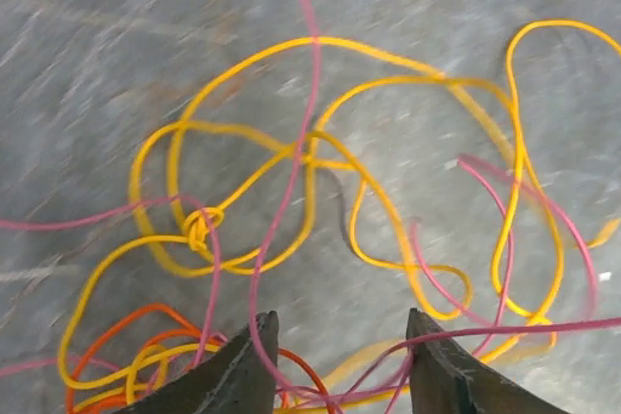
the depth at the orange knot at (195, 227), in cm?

About 17.6 centimeters.

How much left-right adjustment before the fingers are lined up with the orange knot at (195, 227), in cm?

4.9 centimeters to the left.

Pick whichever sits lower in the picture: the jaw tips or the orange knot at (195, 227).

The jaw tips.

